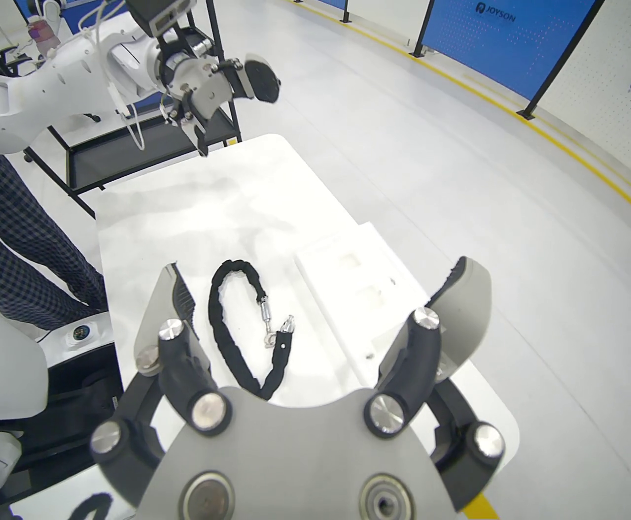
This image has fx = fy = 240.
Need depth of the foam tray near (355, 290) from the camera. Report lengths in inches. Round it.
19

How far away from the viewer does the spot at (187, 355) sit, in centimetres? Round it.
8

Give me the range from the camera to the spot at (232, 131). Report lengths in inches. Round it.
42

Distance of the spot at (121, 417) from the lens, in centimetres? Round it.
7

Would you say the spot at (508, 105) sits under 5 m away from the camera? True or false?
True.

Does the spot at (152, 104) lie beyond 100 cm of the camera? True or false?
True.

